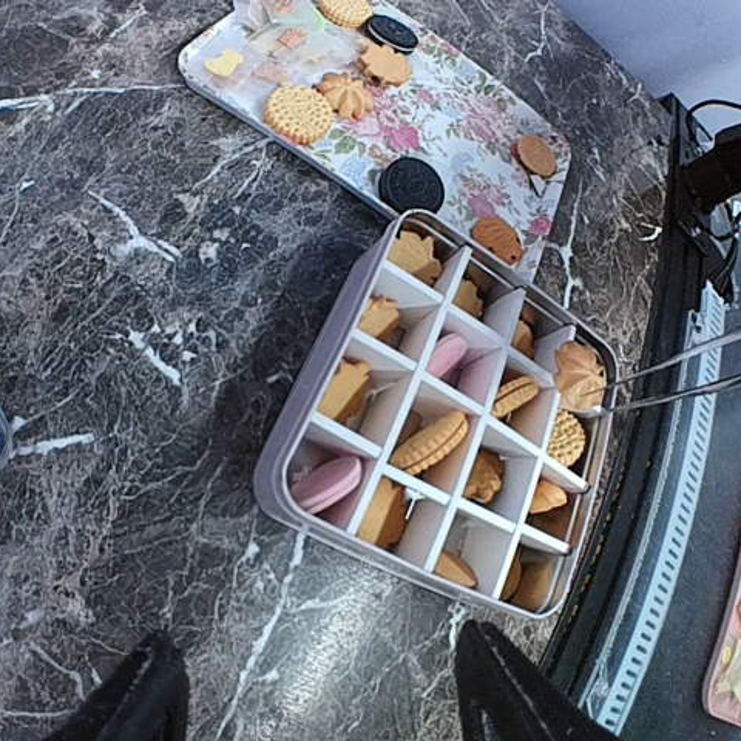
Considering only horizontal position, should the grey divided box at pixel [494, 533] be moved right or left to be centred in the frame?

left

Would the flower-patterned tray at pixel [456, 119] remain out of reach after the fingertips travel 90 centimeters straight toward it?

no

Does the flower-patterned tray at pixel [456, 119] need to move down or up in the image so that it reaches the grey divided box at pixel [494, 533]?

down

